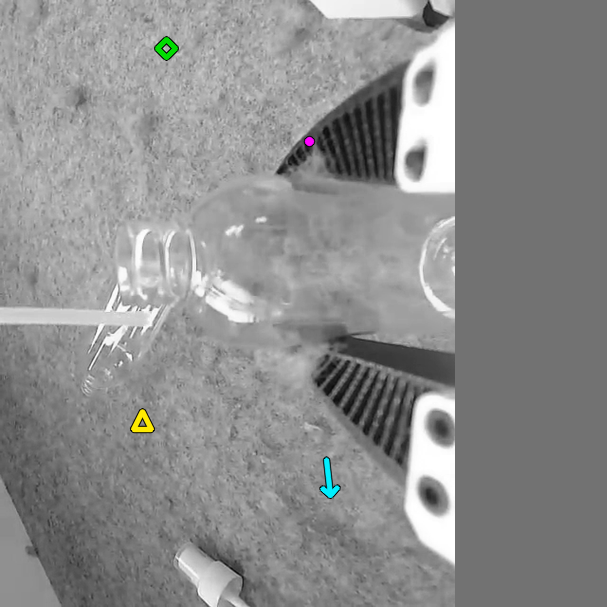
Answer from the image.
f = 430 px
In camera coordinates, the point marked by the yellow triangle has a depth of 30.4 centimetres.
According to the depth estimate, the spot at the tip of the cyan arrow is 21.7 centimetres from the camera.
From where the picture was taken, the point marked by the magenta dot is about 10.7 centimetres away.
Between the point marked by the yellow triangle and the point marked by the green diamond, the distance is 24.4 centimetres.
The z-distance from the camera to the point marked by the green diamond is 26.5 centimetres.
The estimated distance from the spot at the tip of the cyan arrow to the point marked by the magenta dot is 17.9 centimetres.
